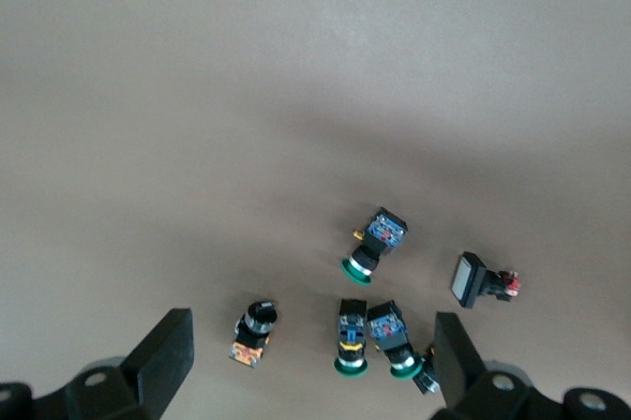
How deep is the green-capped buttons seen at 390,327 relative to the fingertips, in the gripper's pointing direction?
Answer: 0.269 metres
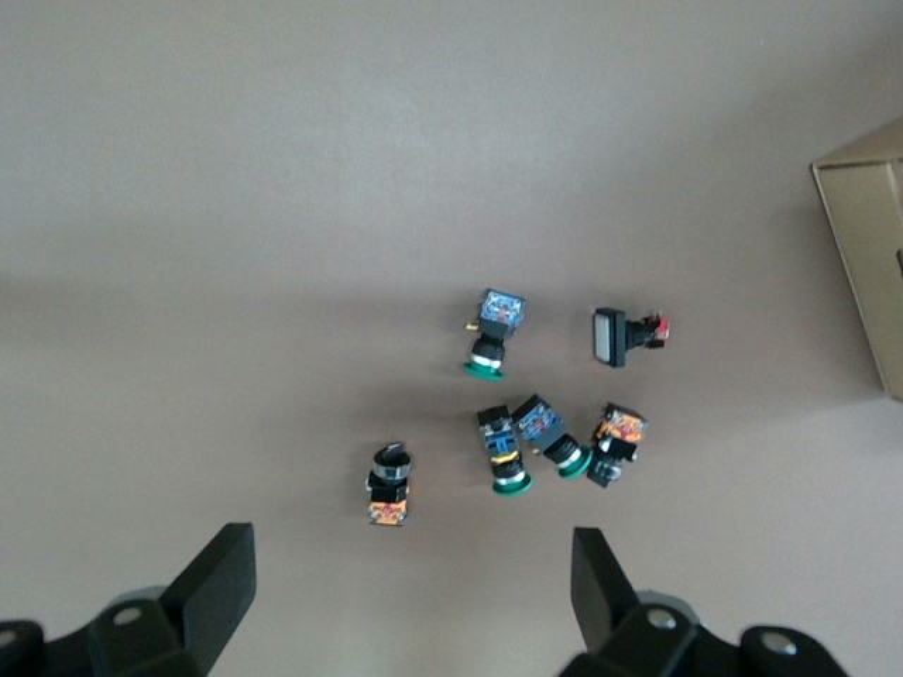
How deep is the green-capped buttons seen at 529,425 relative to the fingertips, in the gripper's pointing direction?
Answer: 0.331 metres
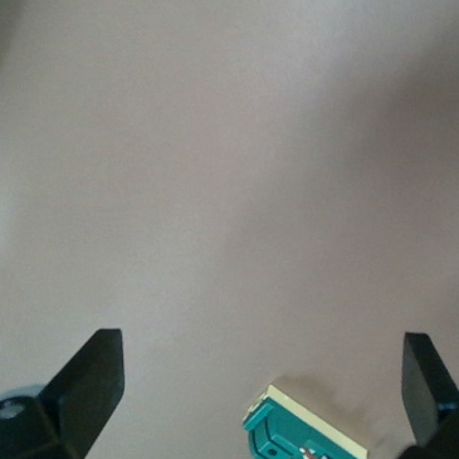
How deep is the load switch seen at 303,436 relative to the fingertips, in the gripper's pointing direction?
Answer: 0.261 metres
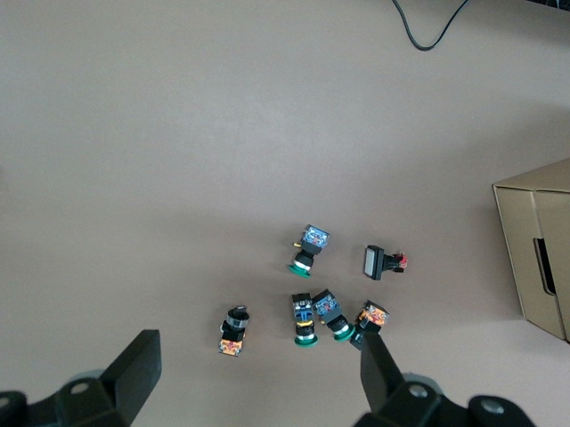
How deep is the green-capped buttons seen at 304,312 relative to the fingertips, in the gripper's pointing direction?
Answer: 0.359 metres
